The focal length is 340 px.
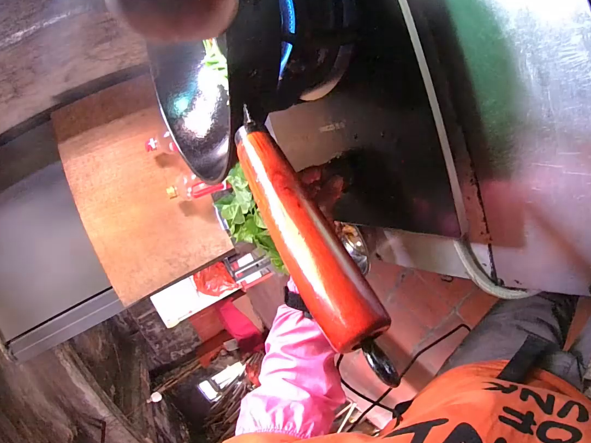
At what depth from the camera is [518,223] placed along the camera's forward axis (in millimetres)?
335

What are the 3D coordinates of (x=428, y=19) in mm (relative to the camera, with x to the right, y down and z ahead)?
(149, -241, 324)

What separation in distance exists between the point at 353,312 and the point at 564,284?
34.1 cm

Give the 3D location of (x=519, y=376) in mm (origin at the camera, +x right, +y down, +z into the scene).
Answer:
(295, 233, 359)

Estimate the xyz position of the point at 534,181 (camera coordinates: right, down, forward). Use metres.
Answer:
(0.256, -0.039, 0.294)

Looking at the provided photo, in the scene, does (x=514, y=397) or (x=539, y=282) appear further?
(x=539, y=282)

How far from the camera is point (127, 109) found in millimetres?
913

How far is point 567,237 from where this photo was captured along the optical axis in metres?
0.279

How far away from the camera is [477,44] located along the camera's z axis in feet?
0.917

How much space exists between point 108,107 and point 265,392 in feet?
3.022

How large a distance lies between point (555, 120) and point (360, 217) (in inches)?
13.29

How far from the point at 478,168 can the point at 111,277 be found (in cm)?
99.9

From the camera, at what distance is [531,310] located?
48.6cm

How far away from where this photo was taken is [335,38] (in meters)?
0.334

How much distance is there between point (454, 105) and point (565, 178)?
6.27 inches

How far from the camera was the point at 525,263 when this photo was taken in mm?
351

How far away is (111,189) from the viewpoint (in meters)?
0.901

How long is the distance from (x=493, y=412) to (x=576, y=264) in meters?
0.210

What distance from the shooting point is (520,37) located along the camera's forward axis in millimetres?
232
